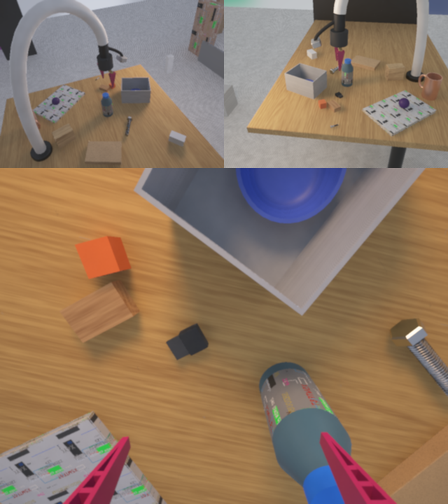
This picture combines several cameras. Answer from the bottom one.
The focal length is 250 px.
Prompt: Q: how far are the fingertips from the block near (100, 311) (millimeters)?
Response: 163

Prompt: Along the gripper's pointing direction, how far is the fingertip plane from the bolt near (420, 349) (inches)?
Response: 4.6

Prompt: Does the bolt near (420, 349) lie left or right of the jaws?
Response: right

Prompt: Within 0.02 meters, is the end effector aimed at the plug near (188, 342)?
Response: Nope

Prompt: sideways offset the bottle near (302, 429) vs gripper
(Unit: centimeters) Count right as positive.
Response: +5.1

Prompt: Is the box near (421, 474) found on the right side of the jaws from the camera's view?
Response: Yep

